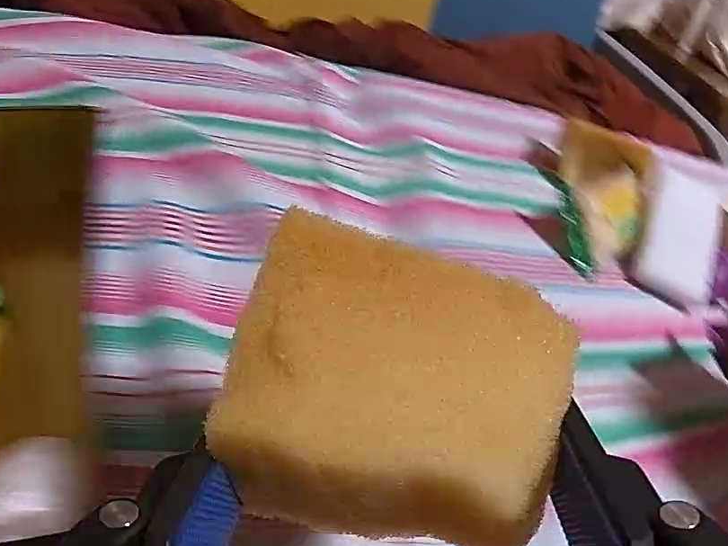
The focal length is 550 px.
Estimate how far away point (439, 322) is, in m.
0.10
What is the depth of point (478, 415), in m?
0.09
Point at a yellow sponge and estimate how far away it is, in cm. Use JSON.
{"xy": [396, 397], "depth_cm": 9.0}
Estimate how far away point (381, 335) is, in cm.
9.6
